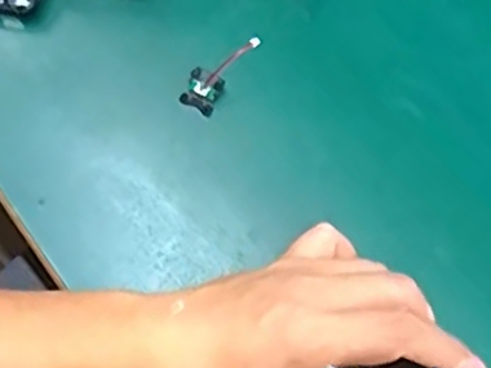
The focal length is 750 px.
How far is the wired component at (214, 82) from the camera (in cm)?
44.8
